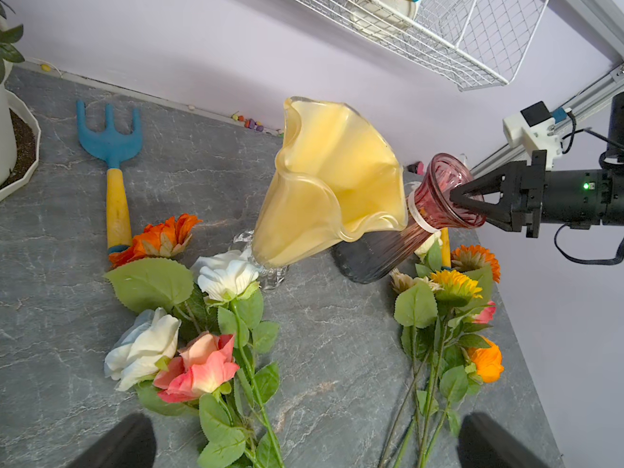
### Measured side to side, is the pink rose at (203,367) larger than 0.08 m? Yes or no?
No.

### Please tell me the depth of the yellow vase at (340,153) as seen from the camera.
34.7 cm.

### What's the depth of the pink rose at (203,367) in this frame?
31.9 cm.

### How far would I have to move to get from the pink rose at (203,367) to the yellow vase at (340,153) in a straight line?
25.1 cm.

